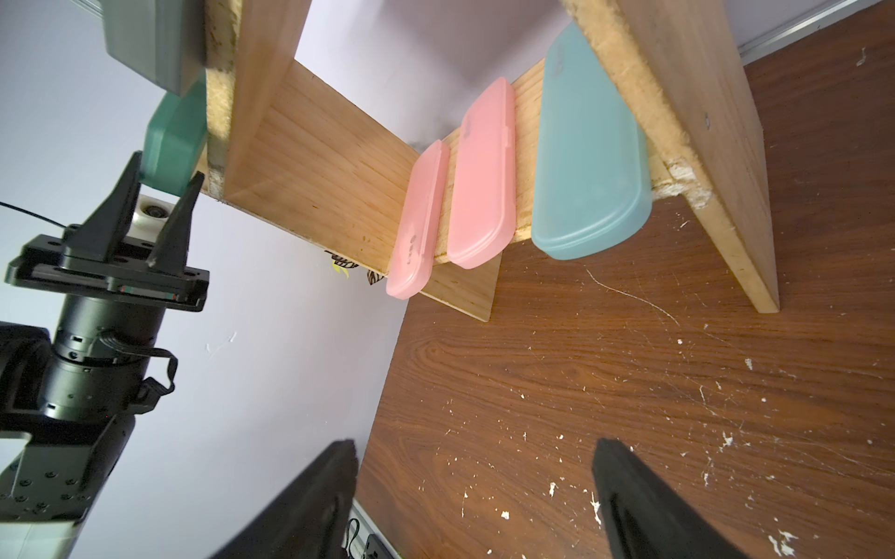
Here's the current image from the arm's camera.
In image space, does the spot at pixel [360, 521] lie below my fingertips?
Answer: Yes.
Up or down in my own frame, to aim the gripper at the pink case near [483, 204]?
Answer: Shift up.
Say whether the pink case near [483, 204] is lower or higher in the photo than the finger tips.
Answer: In the photo, the pink case near [483, 204] appears higher than the finger tips.
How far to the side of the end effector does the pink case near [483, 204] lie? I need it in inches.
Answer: Around 0.6 inches to the right.
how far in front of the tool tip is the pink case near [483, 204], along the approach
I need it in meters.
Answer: 0.213 meters ahead.
